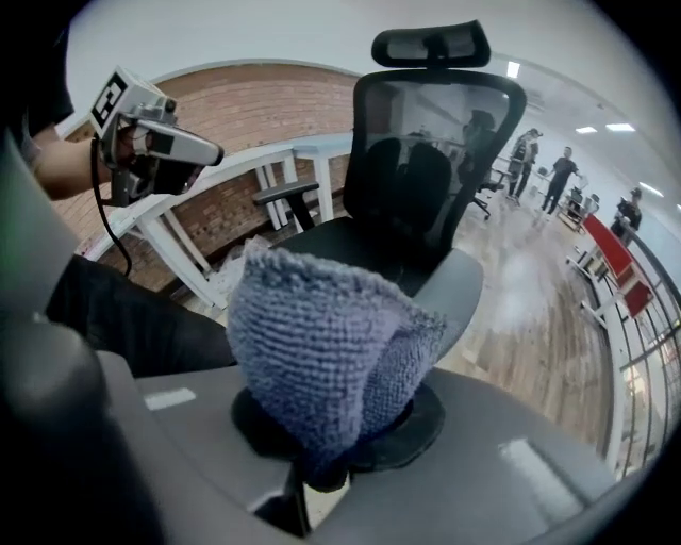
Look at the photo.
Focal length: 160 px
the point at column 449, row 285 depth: 211 mm
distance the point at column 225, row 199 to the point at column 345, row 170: 1430 mm
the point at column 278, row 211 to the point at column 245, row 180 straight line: 407 mm
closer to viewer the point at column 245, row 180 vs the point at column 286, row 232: the point at column 245, row 180
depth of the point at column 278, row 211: 1418 mm
